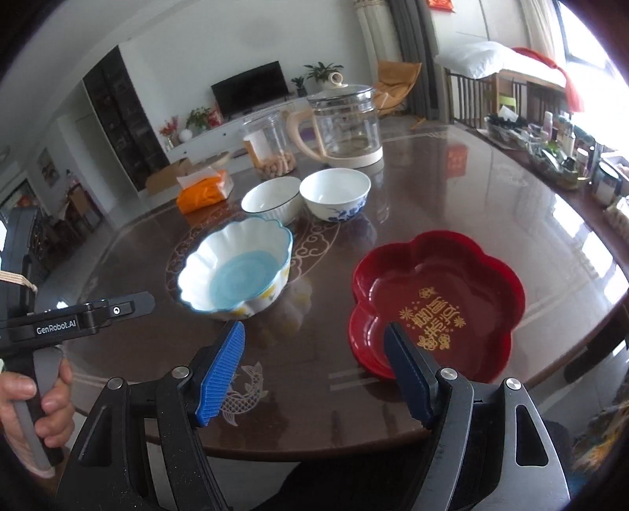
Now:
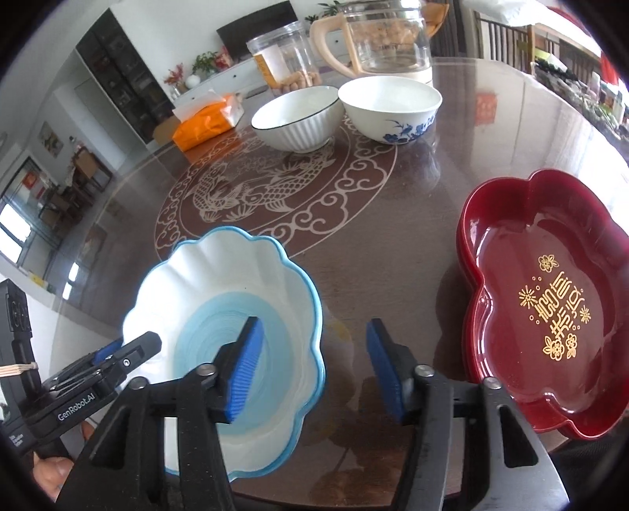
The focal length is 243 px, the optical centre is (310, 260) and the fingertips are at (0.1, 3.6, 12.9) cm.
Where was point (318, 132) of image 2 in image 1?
[285, 215]
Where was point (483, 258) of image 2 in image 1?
[375, 294]
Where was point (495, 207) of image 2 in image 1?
[383, 263]
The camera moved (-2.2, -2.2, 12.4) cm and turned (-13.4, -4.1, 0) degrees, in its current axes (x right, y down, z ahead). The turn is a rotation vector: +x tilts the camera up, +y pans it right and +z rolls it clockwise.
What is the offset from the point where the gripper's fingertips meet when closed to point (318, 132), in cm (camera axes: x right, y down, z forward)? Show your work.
In image 1: (285, 215)
Lens distortion: too large to triangulate
Depth by eye ≈ 23.2 cm
Right of the camera ≈ 0.8 cm
Down from the camera ≈ -13.5 cm
From the fingertips = (right, down, depth) − fingertips = (0.8, -13.5, 23.2) − (0.1, 3.6, 12.9) = (0.7, -17.1, 10.3) cm
Between the fingers? no
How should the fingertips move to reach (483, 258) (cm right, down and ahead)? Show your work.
In image 1: (375, 294)
Lens distortion: too large to triangulate
Depth by eye ≈ 12.6 cm
Right of the camera ≈ 11.0 cm
Down from the camera ≈ -0.1 cm
From the fingertips = (right, down, depth) − fingertips = (11.0, -0.1, 12.6) − (0.1, 3.6, 12.9) = (10.9, -3.7, -0.3) cm
Between the fingers? no
